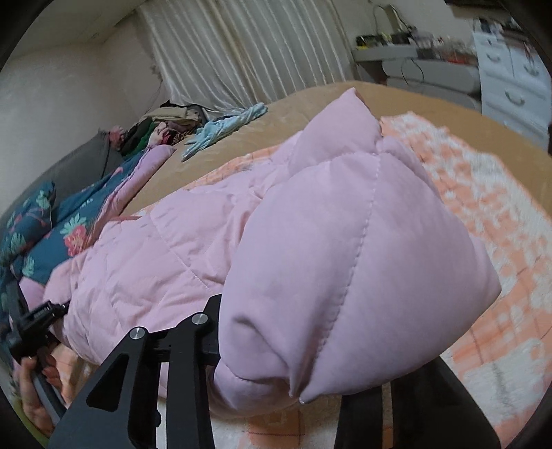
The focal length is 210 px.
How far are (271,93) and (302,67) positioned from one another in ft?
1.634

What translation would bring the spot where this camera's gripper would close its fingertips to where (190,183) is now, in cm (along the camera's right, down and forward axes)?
(-25.3, -16.6, 46.5)

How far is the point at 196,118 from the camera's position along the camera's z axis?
1.945 m

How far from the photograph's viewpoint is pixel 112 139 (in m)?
1.497

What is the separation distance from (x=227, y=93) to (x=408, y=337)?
2.683 m

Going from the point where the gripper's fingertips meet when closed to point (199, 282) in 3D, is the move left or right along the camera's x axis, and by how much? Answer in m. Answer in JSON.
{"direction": "left", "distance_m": 0.055}

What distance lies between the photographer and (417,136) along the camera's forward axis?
1.054 feet

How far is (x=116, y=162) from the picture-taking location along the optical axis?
1.549 metres

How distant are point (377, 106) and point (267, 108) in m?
0.779

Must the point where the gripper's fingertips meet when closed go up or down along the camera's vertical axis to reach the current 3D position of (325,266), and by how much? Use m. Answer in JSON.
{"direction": "up", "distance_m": 0.026}

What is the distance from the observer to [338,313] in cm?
5.1

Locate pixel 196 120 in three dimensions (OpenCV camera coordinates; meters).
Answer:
(-0.817, -1.114, 1.906)

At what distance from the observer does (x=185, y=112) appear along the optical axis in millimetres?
1853

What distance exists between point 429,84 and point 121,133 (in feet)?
8.864

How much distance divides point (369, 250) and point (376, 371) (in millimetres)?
34

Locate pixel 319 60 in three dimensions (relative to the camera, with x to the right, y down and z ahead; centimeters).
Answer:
(52.8, -193.9, 186.4)

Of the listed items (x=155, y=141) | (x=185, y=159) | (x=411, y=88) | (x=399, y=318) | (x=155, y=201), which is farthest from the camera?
(x=155, y=141)

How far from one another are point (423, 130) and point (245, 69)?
2.349 metres

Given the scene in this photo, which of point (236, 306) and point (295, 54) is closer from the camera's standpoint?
point (236, 306)

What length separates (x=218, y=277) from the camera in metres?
0.143

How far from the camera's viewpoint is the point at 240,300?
0.217 ft

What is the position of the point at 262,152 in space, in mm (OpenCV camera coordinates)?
(-30, -179, 492)

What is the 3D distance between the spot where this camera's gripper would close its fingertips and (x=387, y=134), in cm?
40.4

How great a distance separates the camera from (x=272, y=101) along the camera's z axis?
7.329 ft

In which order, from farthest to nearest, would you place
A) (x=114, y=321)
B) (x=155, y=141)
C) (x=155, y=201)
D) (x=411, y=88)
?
(x=155, y=141), (x=411, y=88), (x=155, y=201), (x=114, y=321)
